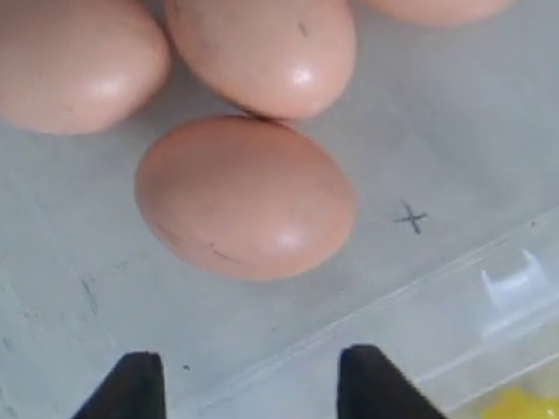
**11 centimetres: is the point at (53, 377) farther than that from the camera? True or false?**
true

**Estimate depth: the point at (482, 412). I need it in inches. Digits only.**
8.4

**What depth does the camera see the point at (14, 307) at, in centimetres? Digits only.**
24.3

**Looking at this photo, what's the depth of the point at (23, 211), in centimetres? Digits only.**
23.8

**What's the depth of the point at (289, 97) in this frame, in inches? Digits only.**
7.3

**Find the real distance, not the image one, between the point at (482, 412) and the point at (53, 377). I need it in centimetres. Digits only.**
13.5

